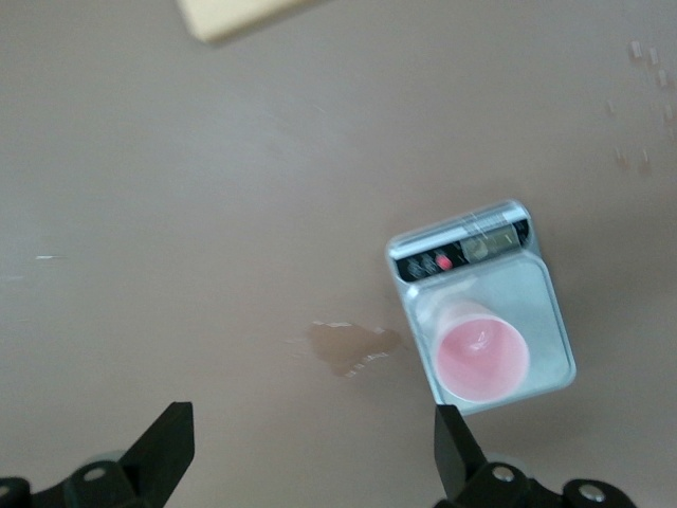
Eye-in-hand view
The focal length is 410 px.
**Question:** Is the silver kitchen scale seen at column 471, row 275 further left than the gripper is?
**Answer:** No

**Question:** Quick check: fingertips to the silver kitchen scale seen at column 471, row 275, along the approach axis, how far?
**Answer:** 25.1cm from the fingertips.

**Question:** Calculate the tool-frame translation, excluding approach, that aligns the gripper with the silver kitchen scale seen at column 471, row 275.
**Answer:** It's 14.0cm right and 2.3cm up in the gripper's frame.

